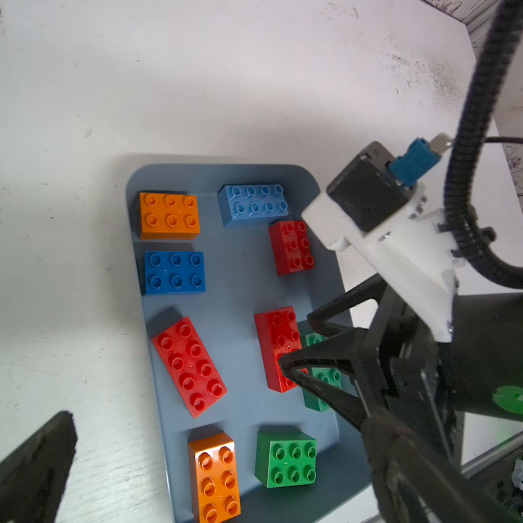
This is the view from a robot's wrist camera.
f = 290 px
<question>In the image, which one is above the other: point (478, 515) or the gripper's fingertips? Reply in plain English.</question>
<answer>The gripper's fingertips appear above point (478, 515) in the image.</answer>
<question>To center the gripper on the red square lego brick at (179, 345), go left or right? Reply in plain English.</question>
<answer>The lateral correction needed for the red square lego brick at (179, 345) is to the left.</answer>
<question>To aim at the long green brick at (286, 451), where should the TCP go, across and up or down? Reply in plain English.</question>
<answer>The sideways and vertical offset from the gripper's axis to the long green brick at (286, 451) is 0.053 m right and 0.156 m down.</answer>
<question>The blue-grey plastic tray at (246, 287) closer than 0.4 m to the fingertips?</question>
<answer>yes</answer>
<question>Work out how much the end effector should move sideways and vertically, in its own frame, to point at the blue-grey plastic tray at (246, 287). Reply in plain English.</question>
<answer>To center the blue-grey plastic tray at (246, 287) on the tool axis, the gripper moves 0.022 m right and 0.062 m down.</answer>
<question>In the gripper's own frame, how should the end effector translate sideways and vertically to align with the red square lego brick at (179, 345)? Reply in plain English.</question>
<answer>The alignment correction needed for the red square lego brick at (179, 345) in the gripper frame is 0.033 m left and 0.071 m down.</answer>
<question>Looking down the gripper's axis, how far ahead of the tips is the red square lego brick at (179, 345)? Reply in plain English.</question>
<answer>The gripper's remaining advance to be level with the red square lego brick at (179, 345) is 0.112 m.</answer>
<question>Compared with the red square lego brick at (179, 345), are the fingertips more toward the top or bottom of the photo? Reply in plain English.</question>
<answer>The fingertips are nearer the bottom of the photo than the red square lego brick at (179, 345).</answer>
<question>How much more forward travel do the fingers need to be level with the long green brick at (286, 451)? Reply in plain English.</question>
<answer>Along where the gripper points, the separation between its tips and the long green brick at (286, 451) is 0.087 m.</answer>
